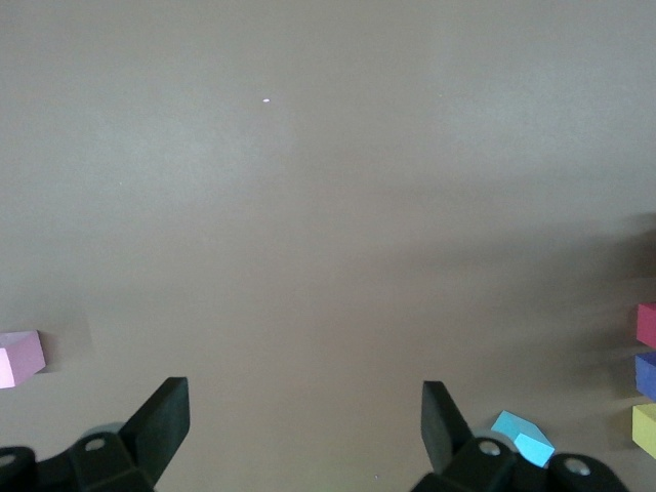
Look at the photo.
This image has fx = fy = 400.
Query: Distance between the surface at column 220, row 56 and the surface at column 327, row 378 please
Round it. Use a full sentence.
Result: distance from the surface at column 220, row 56 to the surface at column 327, row 378 is roughly 49 cm
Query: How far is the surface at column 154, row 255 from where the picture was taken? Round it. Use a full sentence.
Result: The estimated depth of the surface at column 154, row 255 from the camera is 58 cm.
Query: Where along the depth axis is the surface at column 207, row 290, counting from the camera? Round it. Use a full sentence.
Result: The surface at column 207, row 290 has a depth from the camera of 59 cm.
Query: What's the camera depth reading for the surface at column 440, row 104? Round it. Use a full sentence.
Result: In camera coordinates, the surface at column 440, row 104 has a depth of 54 cm.
